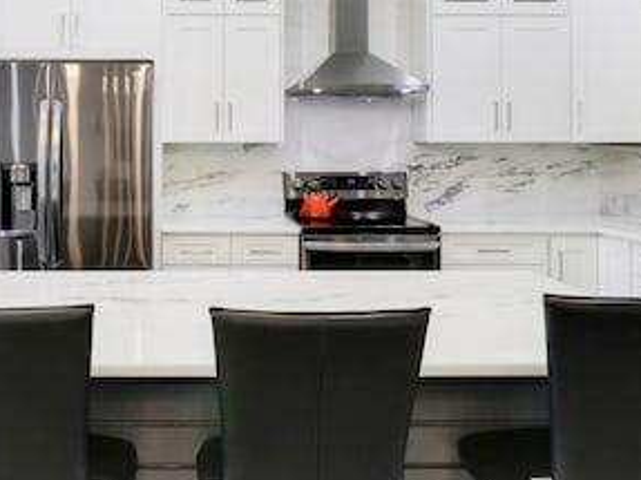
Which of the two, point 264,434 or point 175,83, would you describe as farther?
point 175,83

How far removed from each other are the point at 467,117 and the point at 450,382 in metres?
2.89

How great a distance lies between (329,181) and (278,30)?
0.99 m

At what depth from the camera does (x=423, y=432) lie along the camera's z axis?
2.00 meters

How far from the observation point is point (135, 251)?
3973 mm

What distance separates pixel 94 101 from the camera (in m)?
3.87

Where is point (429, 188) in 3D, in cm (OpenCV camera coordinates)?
(65, -33, 502)

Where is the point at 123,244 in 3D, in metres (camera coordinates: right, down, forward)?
(-1.00, 0.03, 3.96)

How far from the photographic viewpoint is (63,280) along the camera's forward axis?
246 cm

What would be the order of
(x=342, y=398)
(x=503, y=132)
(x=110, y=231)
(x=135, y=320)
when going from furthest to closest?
(x=503, y=132) → (x=110, y=231) → (x=135, y=320) → (x=342, y=398)

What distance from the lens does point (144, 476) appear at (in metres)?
1.90

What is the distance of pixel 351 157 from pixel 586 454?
11.2 ft

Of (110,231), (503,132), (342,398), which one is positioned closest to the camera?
(342,398)

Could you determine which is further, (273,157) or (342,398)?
(273,157)

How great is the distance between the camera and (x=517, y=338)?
1.95 metres

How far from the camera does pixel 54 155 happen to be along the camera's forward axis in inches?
149

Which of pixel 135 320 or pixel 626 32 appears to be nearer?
pixel 135 320

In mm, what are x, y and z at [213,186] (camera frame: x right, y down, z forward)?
(-660, -329, 4809)

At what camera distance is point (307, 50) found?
15.6 ft

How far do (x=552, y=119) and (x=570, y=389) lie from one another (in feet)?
11.0

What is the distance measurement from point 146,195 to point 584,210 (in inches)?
108

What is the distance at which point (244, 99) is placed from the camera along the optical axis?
4405mm

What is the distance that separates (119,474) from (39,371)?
0.35 meters
